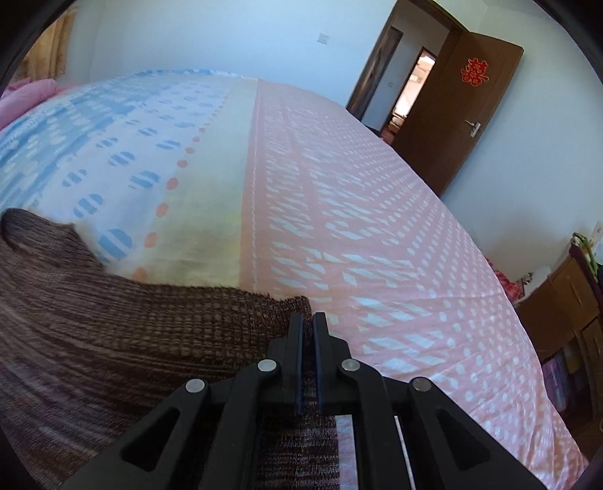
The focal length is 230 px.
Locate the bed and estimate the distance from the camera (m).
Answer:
(377, 245), 0.199 m

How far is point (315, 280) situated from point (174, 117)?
32.6 cm

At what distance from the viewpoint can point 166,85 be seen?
41.2 cm

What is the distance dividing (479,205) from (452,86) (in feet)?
3.97

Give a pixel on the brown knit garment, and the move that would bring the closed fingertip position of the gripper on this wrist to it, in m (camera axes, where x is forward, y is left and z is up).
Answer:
[132, 339], offset (-0.051, 0.079, 0.000)

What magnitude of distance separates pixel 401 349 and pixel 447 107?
241.5 centimetres

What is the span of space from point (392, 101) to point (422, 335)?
424.6cm

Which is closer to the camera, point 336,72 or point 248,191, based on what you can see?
point 248,191

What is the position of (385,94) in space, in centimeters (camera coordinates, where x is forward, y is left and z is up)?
(296.7, -135.9, 273.9)

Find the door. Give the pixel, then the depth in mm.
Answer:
(464,113), 1363 mm

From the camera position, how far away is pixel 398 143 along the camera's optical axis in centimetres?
221.6

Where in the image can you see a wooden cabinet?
(565, 320)

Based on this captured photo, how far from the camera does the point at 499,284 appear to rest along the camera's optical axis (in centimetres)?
25.9

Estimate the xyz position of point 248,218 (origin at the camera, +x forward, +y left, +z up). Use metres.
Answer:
(0.170, 0.042, 0.031)

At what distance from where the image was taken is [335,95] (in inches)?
65.18

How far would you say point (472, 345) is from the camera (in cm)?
15.4

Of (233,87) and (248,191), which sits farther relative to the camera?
(233,87)

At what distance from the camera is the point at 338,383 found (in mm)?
69

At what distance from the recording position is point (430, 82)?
1633 mm

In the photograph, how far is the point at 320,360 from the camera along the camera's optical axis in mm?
79

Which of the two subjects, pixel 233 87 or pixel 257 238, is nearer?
pixel 257 238
